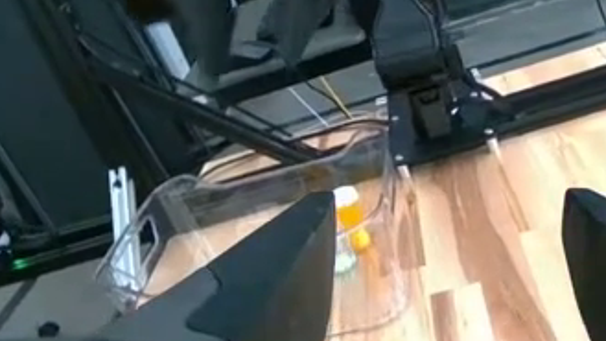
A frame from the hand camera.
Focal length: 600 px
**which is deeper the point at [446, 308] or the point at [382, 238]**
The point at [382, 238] lies farther out.

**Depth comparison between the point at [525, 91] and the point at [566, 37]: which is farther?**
Farther: the point at [566, 37]

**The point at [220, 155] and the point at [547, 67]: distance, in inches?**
Roughly 19.2 in.

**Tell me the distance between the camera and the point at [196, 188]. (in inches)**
That's 27.1 in.

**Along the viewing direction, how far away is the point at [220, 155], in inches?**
Somewhere near 35.7 in.

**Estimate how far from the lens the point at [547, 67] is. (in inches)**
Approximately 30.2 in.

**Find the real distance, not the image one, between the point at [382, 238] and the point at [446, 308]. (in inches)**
approx 5.0 in

